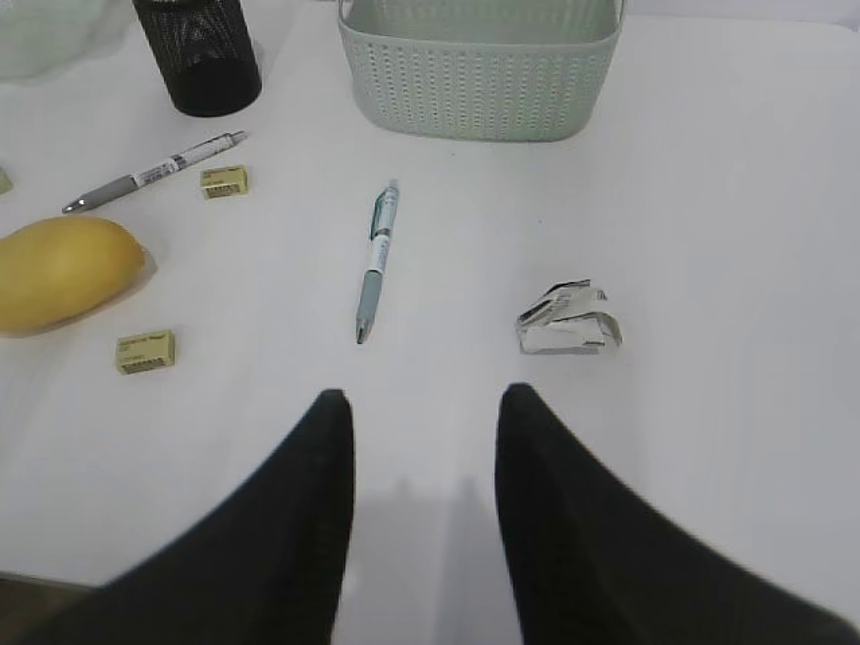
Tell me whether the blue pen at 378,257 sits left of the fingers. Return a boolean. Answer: True
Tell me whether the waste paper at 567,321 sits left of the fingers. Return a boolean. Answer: False
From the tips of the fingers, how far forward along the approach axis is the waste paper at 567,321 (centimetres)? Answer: 25.7 cm
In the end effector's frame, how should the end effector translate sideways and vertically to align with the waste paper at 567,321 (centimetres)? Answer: 9.0 cm to the right; 10.6 cm down
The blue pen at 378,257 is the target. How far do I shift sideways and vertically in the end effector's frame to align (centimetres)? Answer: 2.6 cm to the left; 8.3 cm down
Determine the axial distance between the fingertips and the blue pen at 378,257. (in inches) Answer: 12.2 in
